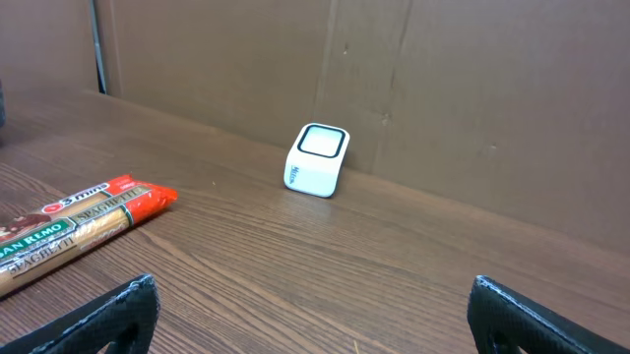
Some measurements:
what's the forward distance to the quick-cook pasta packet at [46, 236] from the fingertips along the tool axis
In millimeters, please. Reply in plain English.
Only counting the approach direction, the quick-cook pasta packet at [46, 236] is forward of the fingertip plane by 188 mm.
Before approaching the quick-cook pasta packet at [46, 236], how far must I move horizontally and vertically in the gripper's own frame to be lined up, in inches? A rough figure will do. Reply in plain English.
In the gripper's own frame, pointing the fingers straight at the quick-cook pasta packet at [46, 236] calls for a shift of 10 in to the left and 5 in down.
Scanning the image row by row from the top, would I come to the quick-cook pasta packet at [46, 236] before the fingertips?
Yes.
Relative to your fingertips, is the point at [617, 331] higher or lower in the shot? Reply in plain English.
In the shot, the point at [617, 331] appears lower than the fingertips.
